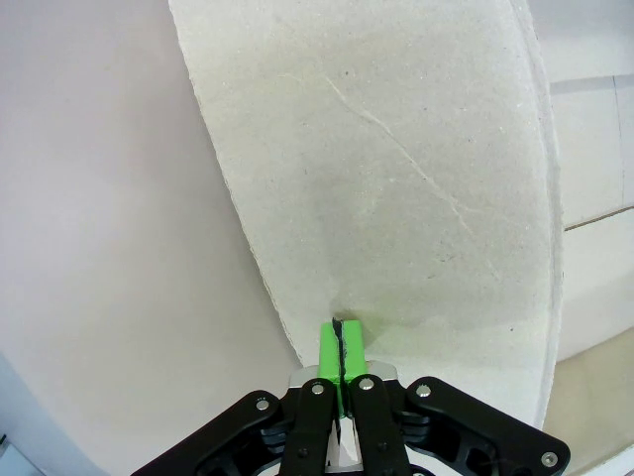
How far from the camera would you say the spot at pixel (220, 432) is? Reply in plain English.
The estimated depth of the spot at pixel (220, 432) from the camera is 0.082 m.
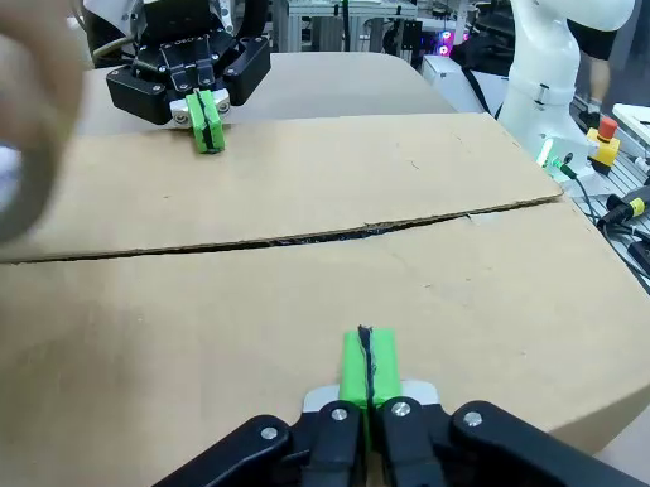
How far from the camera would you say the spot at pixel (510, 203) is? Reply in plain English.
The estimated depth of the spot at pixel (510, 203) from the camera is 0.247 m.
